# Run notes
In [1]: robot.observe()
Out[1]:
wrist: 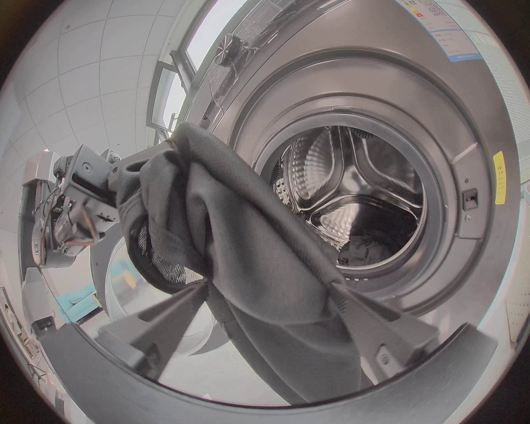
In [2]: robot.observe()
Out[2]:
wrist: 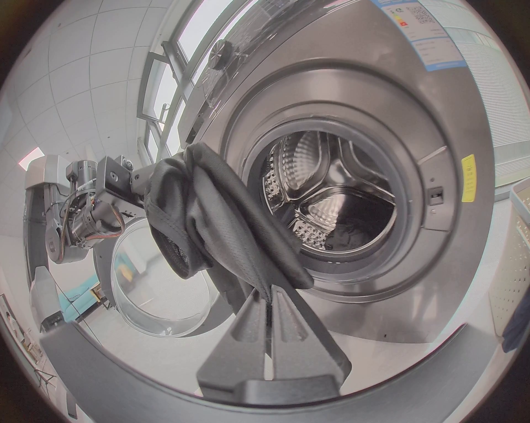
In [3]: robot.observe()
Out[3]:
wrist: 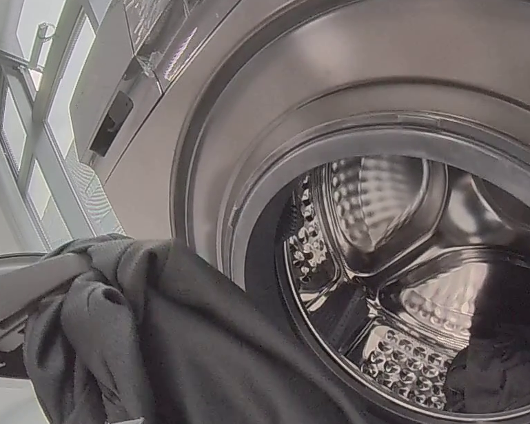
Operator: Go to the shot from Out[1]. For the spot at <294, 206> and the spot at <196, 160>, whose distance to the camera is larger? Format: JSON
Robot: {"estimate": "spot at <294, 206>"}
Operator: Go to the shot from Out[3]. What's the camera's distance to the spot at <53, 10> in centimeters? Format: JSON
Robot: {"estimate_cm": 189.4}
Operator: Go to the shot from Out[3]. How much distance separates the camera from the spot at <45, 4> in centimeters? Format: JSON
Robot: {"estimate_cm": 194.2}
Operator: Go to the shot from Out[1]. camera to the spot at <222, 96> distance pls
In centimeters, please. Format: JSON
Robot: {"estimate_cm": 20.3}
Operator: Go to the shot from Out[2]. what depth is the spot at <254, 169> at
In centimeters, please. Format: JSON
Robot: {"estimate_cm": 28.3}
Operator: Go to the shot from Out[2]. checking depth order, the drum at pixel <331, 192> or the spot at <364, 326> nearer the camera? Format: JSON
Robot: {"estimate": "spot at <364, 326>"}
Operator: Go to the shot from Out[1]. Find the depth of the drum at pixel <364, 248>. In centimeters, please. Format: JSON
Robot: {"estimate_cm": 34.2}
